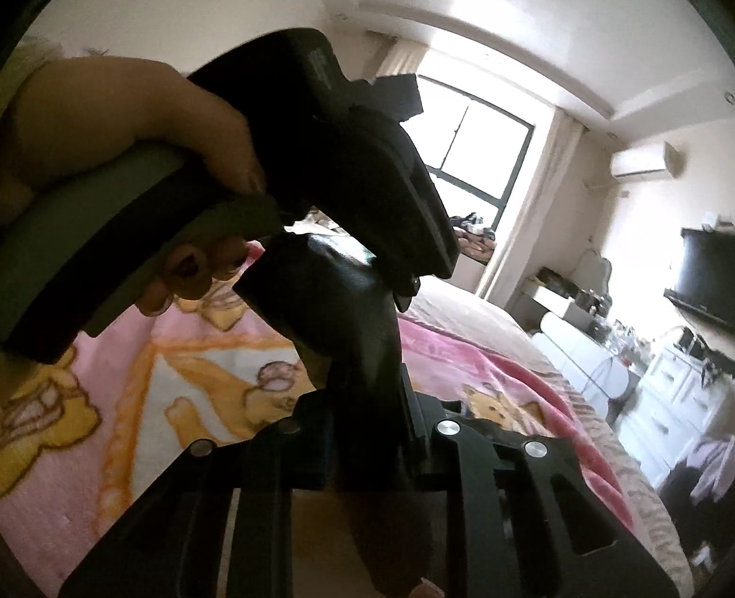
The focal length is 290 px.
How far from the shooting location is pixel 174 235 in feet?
0.232

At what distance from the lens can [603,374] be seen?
1.161 metres

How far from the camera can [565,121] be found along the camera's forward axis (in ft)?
6.809

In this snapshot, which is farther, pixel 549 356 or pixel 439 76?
pixel 439 76

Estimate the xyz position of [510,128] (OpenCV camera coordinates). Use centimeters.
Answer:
(172.0, -204.5, 273.4)

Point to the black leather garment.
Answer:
[343, 319]

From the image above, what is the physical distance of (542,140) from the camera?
225.3 cm

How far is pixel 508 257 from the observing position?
248.7 cm

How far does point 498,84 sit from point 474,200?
1.478m

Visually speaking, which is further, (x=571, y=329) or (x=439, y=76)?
(x=439, y=76)

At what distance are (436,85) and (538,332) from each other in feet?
9.883

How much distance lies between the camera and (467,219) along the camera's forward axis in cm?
270.4

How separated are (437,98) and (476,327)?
3176mm

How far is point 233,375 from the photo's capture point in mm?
297

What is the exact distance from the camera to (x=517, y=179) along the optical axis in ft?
9.216

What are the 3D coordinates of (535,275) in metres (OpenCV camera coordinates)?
(1.707, -0.233, 2.587)

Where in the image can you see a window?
(471, 143)

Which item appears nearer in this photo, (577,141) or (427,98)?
(577,141)

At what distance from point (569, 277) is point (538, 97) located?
6.668 feet

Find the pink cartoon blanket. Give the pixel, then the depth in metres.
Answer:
[466, 366], 0.577 metres
